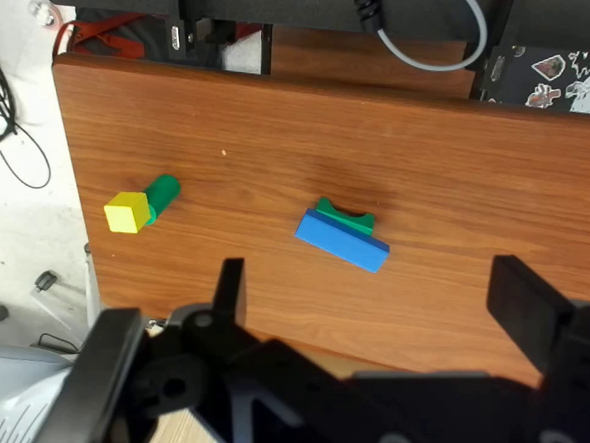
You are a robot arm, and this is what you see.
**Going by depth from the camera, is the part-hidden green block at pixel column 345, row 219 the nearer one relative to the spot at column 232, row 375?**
No.

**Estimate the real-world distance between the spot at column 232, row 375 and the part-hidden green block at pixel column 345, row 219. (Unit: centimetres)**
About 36.1 centimetres.

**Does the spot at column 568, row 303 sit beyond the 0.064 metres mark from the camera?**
Yes.

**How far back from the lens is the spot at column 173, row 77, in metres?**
It's roughly 0.442 metres from the lens.

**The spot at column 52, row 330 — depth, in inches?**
Roughly 75.0 inches from the viewpoint.

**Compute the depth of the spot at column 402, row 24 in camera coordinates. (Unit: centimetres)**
Looks like 37.3 centimetres.

